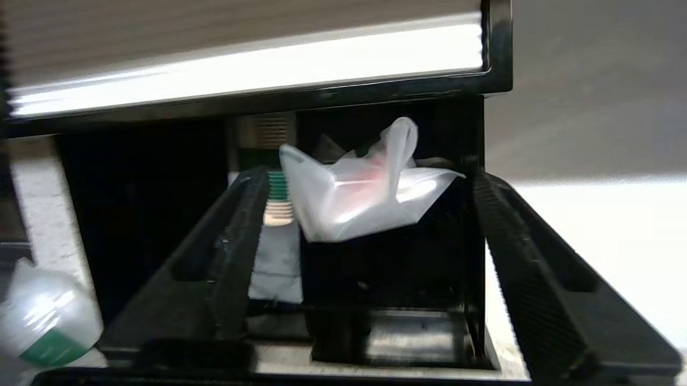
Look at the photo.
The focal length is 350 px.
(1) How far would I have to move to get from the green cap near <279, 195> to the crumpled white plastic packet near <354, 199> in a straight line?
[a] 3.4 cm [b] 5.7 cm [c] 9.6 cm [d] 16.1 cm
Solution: b
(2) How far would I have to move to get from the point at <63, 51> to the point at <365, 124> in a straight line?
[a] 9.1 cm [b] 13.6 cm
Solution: b
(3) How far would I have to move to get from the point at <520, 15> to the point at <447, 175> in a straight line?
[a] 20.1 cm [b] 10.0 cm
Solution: a
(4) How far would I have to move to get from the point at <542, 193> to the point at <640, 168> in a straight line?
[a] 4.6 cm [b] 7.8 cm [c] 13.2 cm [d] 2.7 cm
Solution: b
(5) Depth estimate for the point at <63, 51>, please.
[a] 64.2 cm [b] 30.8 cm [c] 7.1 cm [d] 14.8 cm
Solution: d
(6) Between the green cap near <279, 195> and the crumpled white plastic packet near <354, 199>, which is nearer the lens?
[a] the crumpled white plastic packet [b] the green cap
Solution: a
